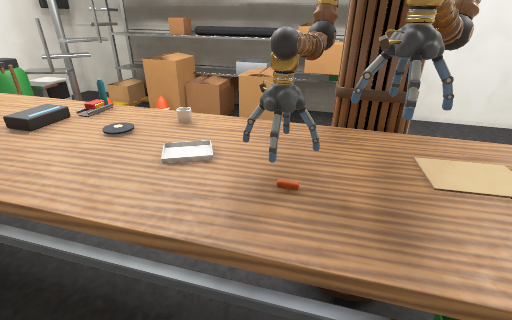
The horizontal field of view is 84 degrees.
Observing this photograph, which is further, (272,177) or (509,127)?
(509,127)

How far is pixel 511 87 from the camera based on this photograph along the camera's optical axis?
12.176 feet

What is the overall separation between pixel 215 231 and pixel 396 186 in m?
0.578

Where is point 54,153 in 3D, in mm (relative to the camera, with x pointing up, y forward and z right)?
(24, 1060, -752)

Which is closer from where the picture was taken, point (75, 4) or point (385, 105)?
point (385, 105)

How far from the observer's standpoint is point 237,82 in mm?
4667

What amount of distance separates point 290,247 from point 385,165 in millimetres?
557

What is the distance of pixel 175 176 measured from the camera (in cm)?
92.2

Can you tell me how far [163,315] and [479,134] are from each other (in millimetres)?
4224

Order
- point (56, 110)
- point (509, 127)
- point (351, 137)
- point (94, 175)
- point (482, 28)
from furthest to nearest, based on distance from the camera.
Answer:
point (509, 127)
point (482, 28)
point (56, 110)
point (351, 137)
point (94, 175)

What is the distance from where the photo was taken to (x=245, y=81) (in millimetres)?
3590

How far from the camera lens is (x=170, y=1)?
438.7cm

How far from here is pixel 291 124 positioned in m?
1.378

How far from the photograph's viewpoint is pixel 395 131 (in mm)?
1363

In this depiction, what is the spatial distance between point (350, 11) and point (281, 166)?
0.773m

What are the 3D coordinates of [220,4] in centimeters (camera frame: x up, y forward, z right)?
(230.7, 421.4, -52.7)

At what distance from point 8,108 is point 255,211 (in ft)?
5.293

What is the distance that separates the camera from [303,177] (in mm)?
927

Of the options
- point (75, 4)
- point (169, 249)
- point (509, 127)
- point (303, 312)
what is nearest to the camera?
point (303, 312)

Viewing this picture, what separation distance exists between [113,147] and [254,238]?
74.9 centimetres

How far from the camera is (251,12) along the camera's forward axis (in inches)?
163.36

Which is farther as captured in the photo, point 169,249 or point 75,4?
point 75,4

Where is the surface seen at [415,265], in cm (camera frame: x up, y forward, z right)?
(-22.4, 60.4, 33.9)
